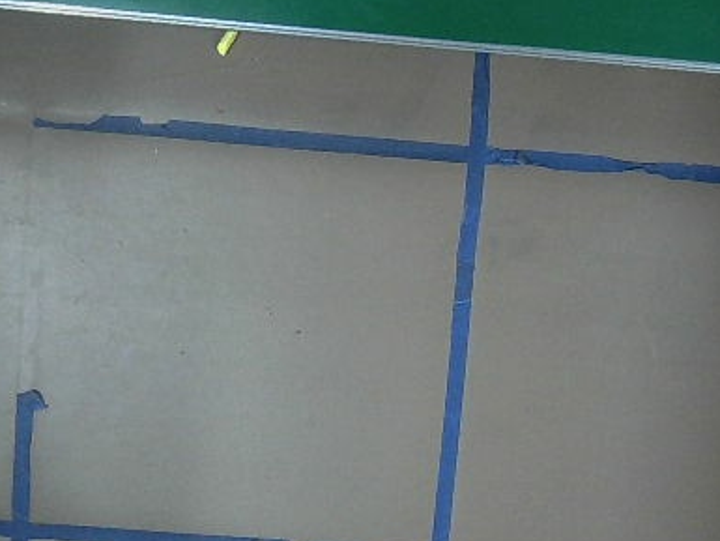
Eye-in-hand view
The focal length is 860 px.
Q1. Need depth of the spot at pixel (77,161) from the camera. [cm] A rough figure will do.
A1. 50 cm

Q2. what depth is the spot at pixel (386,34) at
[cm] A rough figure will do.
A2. 41 cm

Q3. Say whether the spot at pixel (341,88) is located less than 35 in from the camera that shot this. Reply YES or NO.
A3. YES

